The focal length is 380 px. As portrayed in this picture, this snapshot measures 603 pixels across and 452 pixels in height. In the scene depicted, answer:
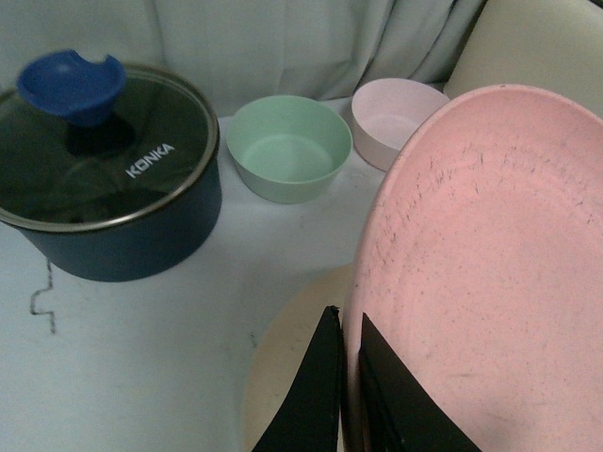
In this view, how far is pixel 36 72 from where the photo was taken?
0.227 meters

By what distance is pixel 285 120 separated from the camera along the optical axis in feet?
1.282

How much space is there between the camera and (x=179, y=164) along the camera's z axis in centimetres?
25.5

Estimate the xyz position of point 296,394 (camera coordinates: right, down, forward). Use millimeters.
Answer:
(-1, 30, 69)

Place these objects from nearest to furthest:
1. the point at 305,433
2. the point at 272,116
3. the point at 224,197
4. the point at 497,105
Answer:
the point at 305,433
the point at 497,105
the point at 224,197
the point at 272,116

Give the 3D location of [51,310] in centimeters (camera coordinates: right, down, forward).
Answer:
(-18.9, 6.0, 28.2)

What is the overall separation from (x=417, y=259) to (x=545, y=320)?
0.062m

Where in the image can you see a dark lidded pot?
(105, 180)

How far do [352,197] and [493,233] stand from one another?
0.751ft

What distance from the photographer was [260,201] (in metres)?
0.360

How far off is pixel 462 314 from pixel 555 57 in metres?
0.321

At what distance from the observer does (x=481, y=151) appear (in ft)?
0.504

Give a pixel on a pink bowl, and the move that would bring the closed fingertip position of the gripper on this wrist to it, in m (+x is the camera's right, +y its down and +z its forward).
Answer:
(391, 117), offset (0.096, -0.155, 0.336)

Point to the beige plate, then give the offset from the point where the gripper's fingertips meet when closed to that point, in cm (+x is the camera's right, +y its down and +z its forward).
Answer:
(284, 378), offset (-2.0, 7.4, 14.3)

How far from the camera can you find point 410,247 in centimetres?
13.1

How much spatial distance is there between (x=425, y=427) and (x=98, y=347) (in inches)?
10.71

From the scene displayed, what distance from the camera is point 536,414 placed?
13.2cm

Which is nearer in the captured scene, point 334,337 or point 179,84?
point 334,337

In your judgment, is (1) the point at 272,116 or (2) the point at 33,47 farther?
(1) the point at 272,116

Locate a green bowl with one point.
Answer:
(287, 150)

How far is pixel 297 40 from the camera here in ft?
1.164
